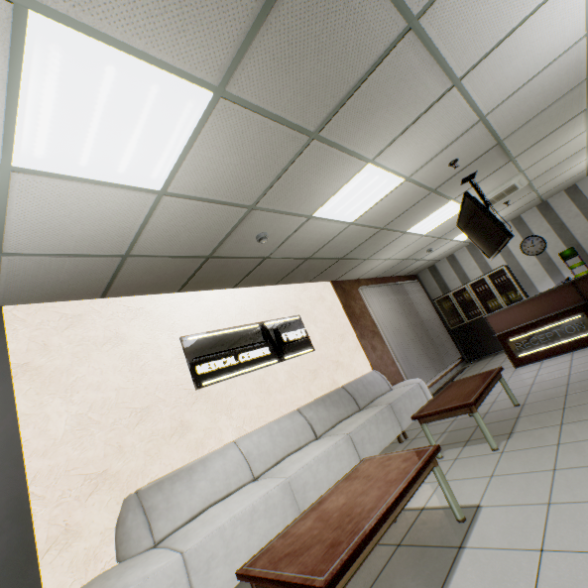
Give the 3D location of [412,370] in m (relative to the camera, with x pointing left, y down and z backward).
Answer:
(-2.85, 1.83, -7.75)

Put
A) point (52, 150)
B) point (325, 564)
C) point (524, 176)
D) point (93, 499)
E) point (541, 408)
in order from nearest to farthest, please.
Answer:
point (325, 564), point (52, 150), point (93, 499), point (541, 408), point (524, 176)

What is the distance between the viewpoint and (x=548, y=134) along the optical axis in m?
4.84

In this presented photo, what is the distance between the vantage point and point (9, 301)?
3.18 m

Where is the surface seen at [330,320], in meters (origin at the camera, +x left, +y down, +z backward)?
(-0.77, 0.56, -6.79)

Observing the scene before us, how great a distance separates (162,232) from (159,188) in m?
0.65

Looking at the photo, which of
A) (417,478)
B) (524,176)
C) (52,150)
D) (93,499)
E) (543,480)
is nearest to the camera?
(52,150)

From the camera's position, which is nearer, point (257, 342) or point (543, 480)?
point (543, 480)

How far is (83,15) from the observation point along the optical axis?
143 cm

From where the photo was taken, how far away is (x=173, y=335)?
429 cm

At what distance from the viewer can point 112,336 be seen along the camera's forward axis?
3.78 m

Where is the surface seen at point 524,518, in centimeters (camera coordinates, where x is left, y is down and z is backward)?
(-159, 155, -226)

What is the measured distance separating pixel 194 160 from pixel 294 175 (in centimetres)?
107

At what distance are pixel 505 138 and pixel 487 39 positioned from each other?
2.22 m

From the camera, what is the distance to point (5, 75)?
4.95 feet

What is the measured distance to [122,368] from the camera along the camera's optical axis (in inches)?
145

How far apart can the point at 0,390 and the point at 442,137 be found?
5.26 m

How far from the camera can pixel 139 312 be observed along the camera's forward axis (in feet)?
13.6

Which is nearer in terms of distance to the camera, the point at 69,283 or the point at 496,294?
the point at 69,283

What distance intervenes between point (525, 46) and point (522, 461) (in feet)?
12.3

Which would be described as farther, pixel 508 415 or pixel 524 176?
pixel 524 176

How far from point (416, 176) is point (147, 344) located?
13.8 ft

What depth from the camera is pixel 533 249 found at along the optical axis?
29.6 feet
